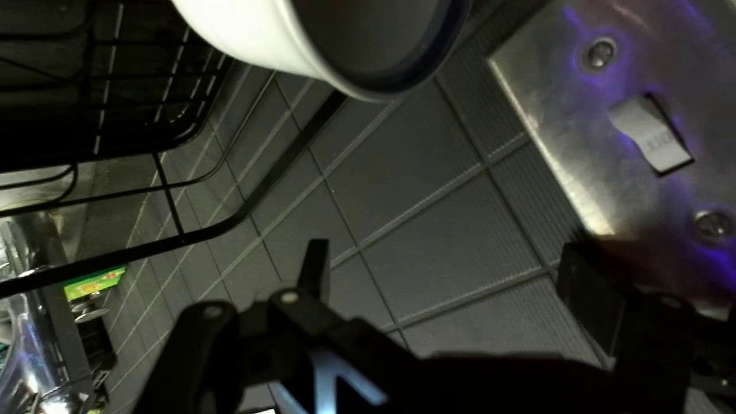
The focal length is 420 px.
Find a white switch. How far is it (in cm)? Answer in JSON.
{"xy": [650, 135], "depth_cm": 12.5}
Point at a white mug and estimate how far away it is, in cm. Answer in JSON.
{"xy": [253, 34], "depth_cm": 12.7}
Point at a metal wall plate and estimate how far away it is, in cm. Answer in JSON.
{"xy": [552, 108], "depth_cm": 14.7}
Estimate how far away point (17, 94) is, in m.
0.218
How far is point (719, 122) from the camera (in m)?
0.117
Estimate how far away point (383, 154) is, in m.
0.216
